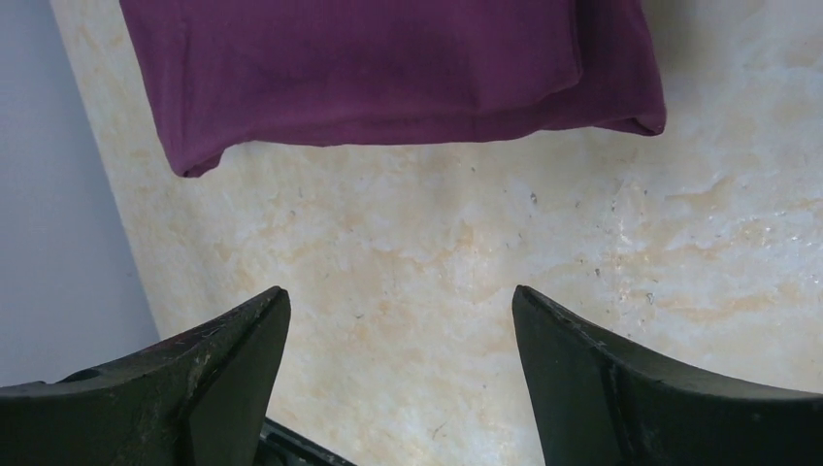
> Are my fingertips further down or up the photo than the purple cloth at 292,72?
down
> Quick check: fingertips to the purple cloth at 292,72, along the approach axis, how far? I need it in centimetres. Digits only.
13.9
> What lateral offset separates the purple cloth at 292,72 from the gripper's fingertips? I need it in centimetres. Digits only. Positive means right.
-6.2
